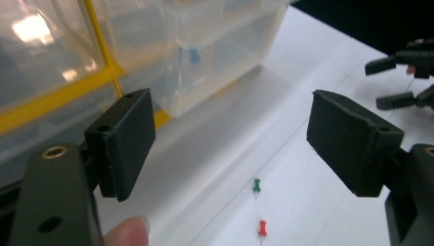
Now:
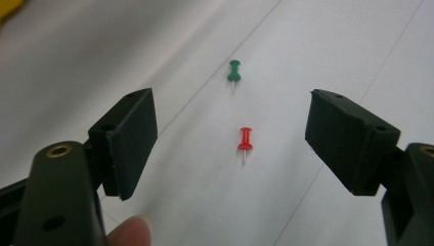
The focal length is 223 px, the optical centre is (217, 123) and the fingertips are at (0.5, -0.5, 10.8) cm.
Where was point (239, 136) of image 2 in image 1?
[259, 226]
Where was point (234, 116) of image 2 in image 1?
[256, 213]
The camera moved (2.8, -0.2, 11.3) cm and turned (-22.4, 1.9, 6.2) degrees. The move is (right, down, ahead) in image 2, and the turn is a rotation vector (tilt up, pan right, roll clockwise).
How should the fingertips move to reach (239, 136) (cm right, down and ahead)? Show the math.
Match in image 1: (259, 226)
Lens distortion: small, but there's too little parallax to triangulate reliably
Estimated depth: about 14.1 cm
Right of the camera = (x - centre x) * depth / focal length = (239 - 217) * 14.1 / 223 = 1.4 cm
Down from the camera = (y - centre y) * depth / focal length = (136 - 123) * 14.1 / 223 = 0.8 cm
From the fingertips = (right, down, depth) - fingertips = (1.4, 0.8, 14.1) - (0.5, -0.5, 10.8) = (0.9, 1.3, 3.3) cm
Between the fingers? no
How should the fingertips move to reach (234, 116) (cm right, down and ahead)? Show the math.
Match in image 1: (256, 213)
Lens distortion: small, but there's too little parallax to triangulate reliably
Estimated depth: about 14.4 cm
Right of the camera = (x - centre x) * depth / focal length = (234 - 217) * 14.4 / 223 = 1.1 cm
Down from the camera = (y - centre y) * depth / focal length = (116 - 123) * 14.4 / 223 = -0.5 cm
From the fingertips = (right, down, depth) - fingertips = (1.1, -0.5, 14.4) - (0.5, -0.5, 10.8) = (0.6, 0.0, 3.6) cm
Between the fingers? no
